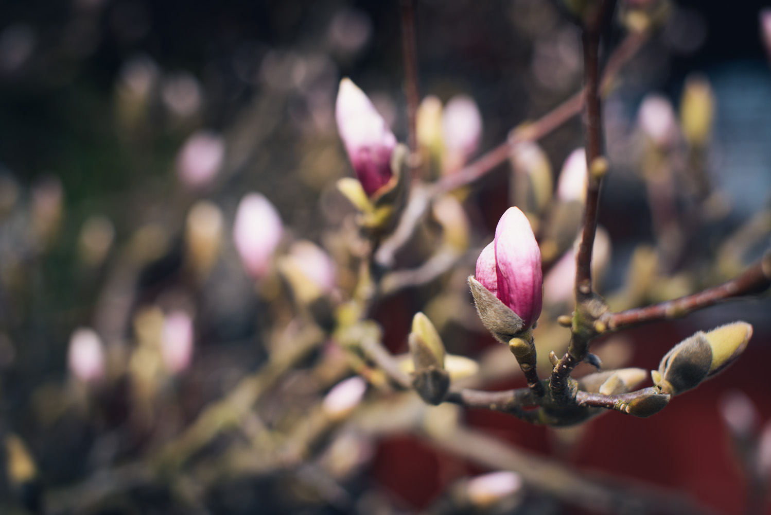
<question>Tell me how wide the hairy bud sheath at (509,278) is. Tell me briefly.</question>
<answer>I'd put it at 2.8 cm.</answer>
<question>What's the distance from my viewpoint to the hairy bud sheath at (509,278)? Tell me briefly.</question>
<answer>23.5 cm.</answer>
<question>What's the biggest dimension of the hairy bud sheath at (509,278)? Tell me briefly.</question>
<answer>That's around 5.1 cm.</answer>
